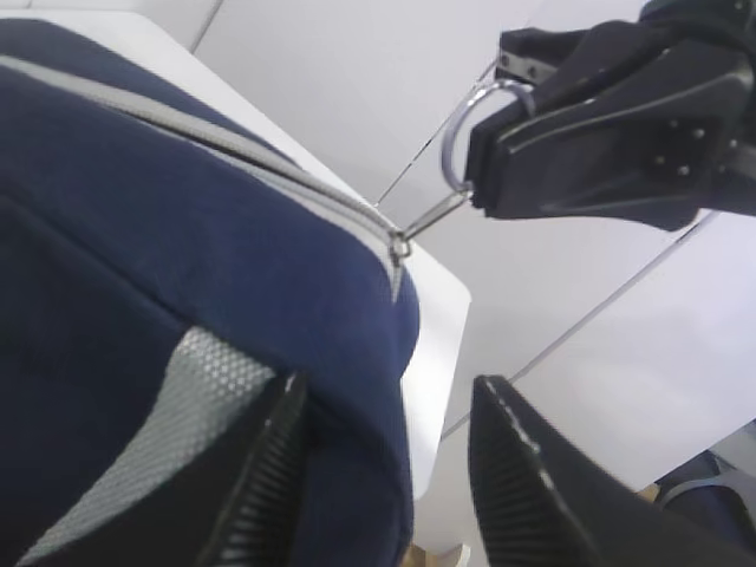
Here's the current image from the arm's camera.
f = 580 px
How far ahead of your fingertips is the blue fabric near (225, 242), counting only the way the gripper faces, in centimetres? Approx. 1.8 centimetres.
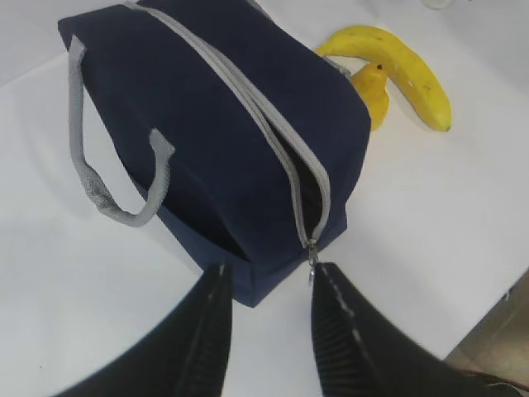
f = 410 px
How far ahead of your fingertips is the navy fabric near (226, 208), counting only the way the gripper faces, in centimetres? Approx. 11.2 centimetres.
